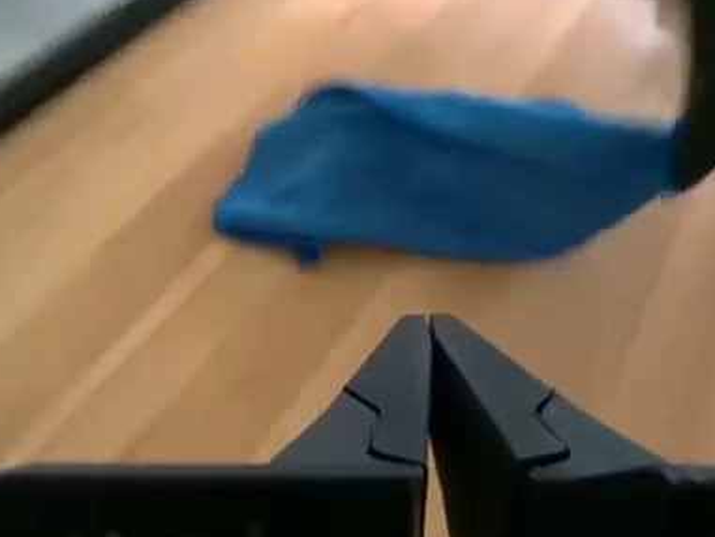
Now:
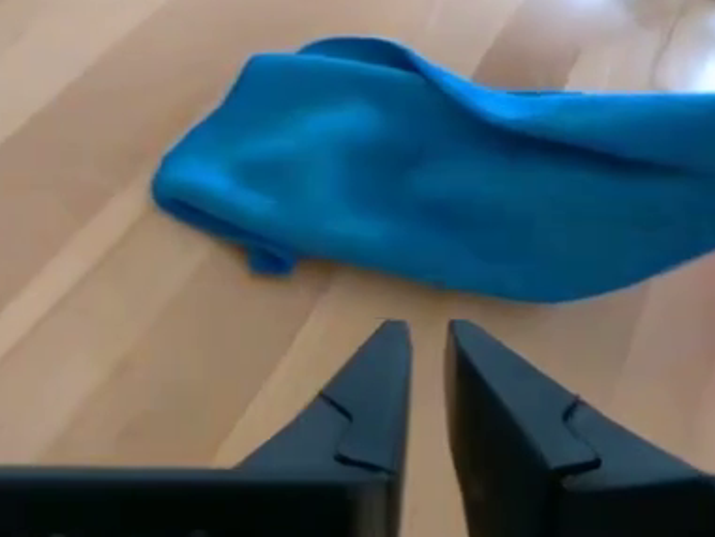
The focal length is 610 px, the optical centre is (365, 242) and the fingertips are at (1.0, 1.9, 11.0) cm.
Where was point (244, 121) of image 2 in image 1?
[268, 166]
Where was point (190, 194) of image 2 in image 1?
[242, 219]
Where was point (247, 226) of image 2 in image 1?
[291, 236]
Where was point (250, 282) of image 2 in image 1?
[296, 274]
